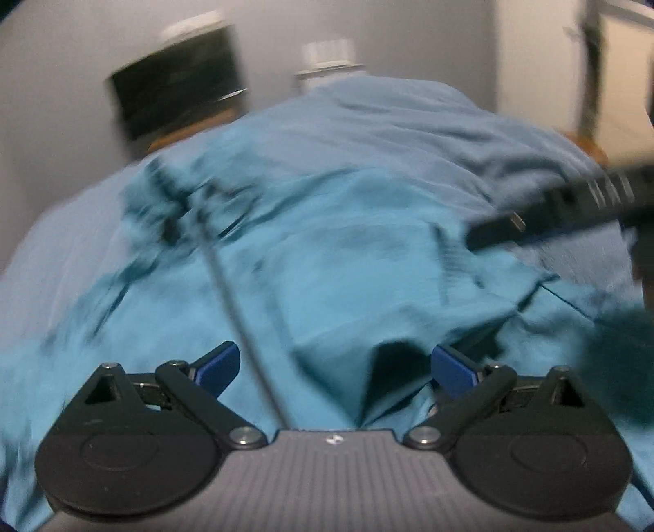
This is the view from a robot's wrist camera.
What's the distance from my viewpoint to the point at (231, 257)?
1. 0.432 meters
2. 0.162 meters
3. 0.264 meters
1.
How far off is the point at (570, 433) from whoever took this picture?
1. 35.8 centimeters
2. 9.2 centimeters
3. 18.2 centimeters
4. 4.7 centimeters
4.
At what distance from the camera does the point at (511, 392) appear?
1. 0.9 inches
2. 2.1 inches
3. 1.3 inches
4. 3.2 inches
4.
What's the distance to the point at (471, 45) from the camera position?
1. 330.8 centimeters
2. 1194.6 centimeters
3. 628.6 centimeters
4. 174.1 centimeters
4.
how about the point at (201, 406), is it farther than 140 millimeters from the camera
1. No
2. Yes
1.
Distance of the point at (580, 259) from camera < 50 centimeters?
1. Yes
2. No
1.
